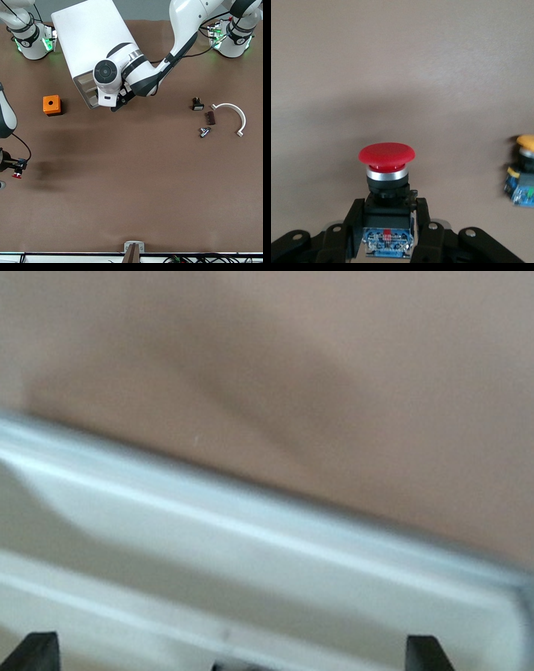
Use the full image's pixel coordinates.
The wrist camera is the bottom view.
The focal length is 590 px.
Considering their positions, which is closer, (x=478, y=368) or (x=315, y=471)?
(x=478, y=368)

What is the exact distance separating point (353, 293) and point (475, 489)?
101 mm

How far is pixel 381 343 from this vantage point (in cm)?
23.2

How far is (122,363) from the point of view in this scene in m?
0.260

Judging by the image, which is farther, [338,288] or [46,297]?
[46,297]

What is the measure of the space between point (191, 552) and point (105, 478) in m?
0.051

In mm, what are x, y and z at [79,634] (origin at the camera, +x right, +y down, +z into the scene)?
(-66, 58, 209)

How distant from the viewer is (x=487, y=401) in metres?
0.235

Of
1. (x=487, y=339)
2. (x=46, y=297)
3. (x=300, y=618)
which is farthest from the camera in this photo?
(x=300, y=618)

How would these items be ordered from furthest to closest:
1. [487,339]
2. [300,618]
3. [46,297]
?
[300,618] > [46,297] > [487,339]

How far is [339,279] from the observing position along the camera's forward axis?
0.733 ft

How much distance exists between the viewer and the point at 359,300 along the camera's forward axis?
22.6 centimetres

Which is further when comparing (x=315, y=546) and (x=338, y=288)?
(x=315, y=546)

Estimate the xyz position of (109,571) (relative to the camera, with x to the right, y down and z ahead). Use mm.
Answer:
(-75, 48, 281)

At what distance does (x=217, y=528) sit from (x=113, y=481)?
51mm

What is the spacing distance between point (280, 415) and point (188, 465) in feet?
0.171

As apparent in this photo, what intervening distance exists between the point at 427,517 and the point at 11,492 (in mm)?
189

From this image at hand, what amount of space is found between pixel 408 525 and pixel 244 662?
11.0cm

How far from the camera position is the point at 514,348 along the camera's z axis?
223 mm

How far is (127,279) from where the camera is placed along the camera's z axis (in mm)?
240

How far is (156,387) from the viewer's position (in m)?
0.262

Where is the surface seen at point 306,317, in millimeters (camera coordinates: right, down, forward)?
(16, -62, 233)

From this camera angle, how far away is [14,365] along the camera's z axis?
27.1 cm
